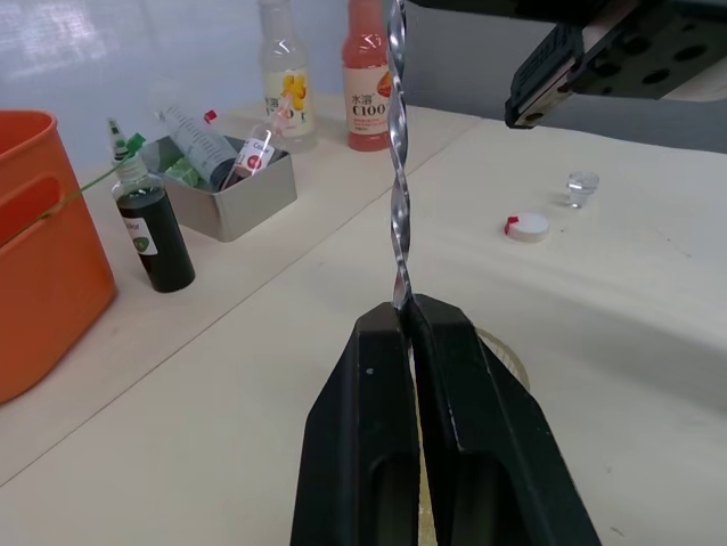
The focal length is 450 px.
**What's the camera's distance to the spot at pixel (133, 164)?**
0.332 metres

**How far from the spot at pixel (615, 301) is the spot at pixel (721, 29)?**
0.273 metres

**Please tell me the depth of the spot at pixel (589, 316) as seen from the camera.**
0.332 metres

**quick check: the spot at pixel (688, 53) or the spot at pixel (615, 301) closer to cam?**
The spot at pixel (688, 53)

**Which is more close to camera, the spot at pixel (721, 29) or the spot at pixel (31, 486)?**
The spot at pixel (721, 29)

